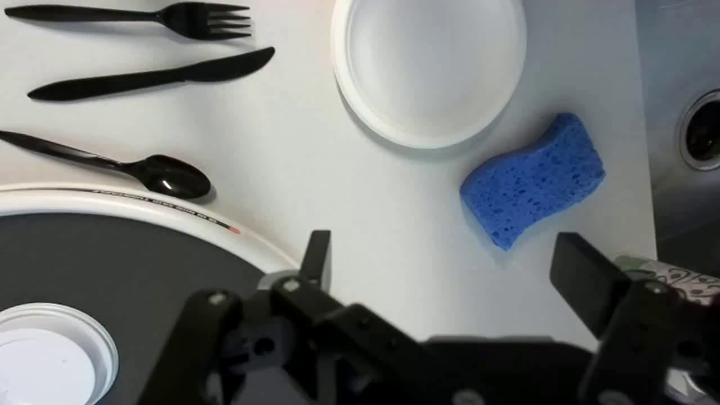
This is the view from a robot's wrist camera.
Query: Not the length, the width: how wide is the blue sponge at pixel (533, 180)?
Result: About 6.5 centimeters, judging by the image.
